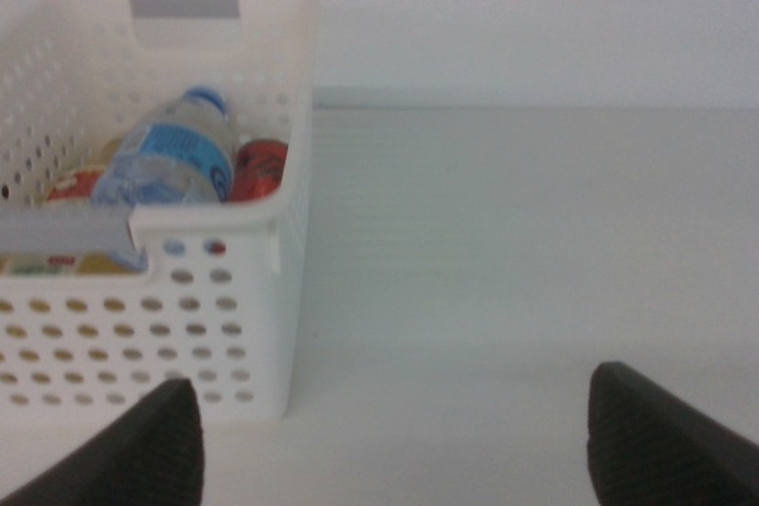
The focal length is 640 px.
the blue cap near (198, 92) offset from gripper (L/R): left: 13.7 cm
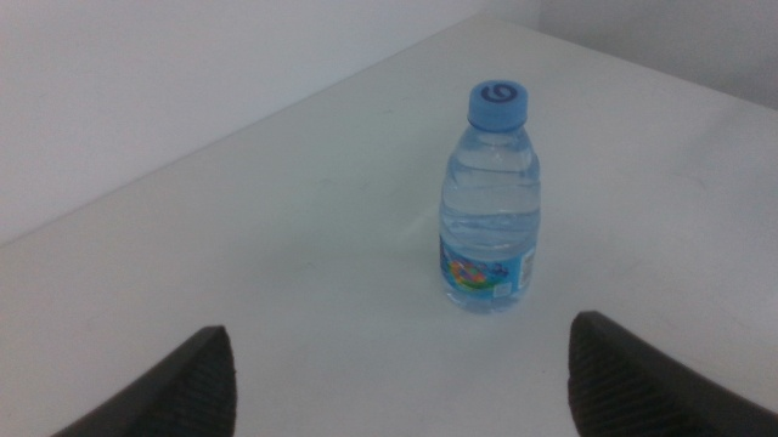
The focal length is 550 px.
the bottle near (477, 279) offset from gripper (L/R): right: 5.6 cm
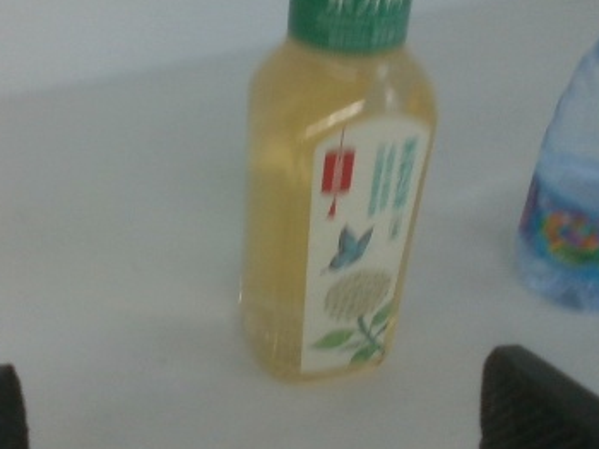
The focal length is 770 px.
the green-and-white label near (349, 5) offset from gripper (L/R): right: 3.1 cm
